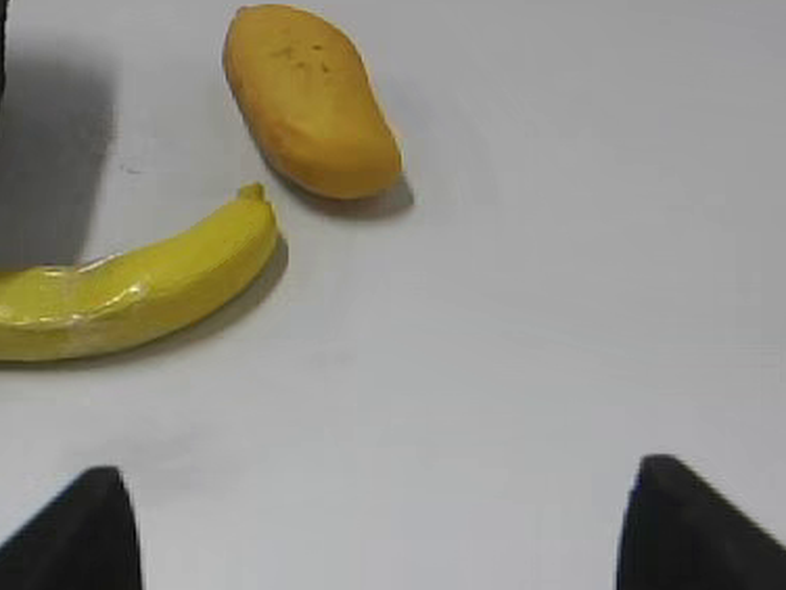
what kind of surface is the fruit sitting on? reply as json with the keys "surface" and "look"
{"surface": "flat tabletop", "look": "plain whitish grey"}
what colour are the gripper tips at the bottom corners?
black
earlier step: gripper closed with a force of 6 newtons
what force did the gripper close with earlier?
it closed with a force of 6 newtons.
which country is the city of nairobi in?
kenya
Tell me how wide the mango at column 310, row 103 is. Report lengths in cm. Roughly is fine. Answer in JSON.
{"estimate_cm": 6}
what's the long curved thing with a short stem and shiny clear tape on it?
a banana, maybe a fake one
